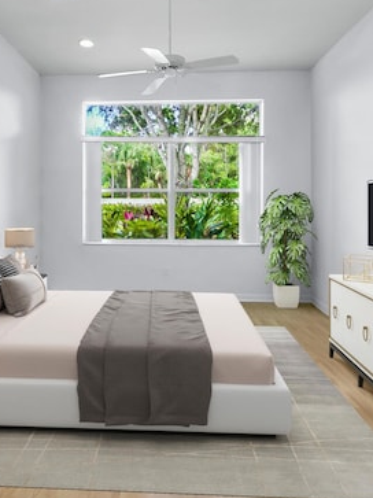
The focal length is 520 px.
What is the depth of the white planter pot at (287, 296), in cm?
632.8
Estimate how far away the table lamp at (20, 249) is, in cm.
501.6
